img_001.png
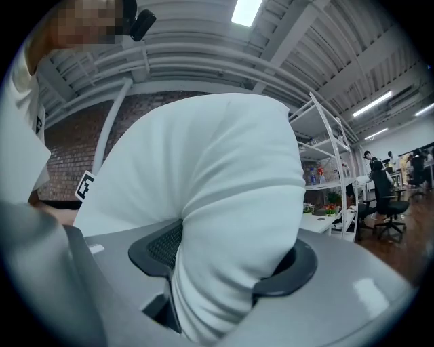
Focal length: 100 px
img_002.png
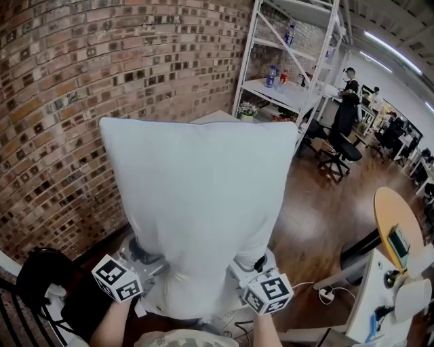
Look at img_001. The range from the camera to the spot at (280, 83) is 4 feet.
